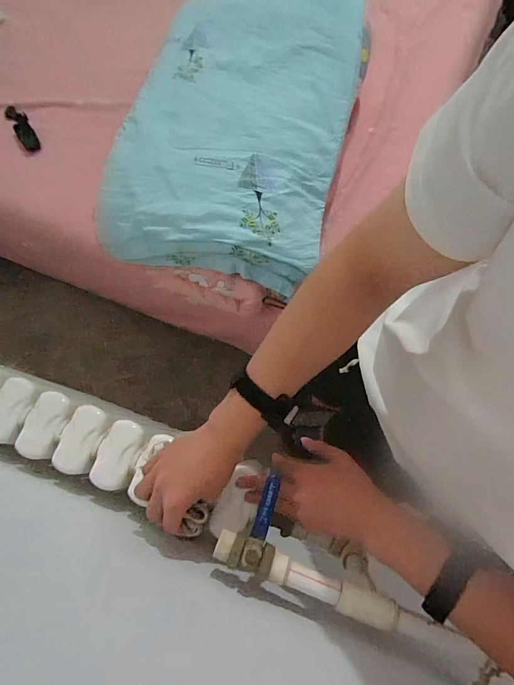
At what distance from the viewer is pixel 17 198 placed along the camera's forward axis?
1212 millimetres

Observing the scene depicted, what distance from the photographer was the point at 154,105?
3.194 ft

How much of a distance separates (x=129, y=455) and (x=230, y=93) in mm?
874

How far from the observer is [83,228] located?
1.232m

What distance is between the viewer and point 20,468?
540 mm

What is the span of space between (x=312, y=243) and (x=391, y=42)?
0.705 meters

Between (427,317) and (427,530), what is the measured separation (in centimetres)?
22.0

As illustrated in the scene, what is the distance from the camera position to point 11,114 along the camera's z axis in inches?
48.20

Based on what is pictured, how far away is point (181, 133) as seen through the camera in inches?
35.39

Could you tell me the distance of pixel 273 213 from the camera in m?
0.843

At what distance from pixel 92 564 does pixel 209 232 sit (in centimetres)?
64.7

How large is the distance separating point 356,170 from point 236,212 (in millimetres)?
465

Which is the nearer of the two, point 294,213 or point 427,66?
point 294,213

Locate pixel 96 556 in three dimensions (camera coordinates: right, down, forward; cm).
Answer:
(-18.5, 24.6, 42.0)

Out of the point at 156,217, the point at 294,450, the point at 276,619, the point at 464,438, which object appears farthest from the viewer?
the point at 156,217

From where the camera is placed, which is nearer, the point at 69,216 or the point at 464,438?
the point at 464,438

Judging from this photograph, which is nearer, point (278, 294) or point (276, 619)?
point (276, 619)

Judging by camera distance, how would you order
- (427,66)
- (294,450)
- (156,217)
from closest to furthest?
(294,450) → (156,217) → (427,66)

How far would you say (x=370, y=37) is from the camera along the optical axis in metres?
1.011

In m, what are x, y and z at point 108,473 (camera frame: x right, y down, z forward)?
(-0.202, 0.179, 0.498)

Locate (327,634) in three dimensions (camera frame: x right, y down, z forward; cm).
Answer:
(7.5, 31.0, 38.8)

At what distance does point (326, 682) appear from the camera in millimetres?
316

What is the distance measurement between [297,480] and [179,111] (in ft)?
2.986
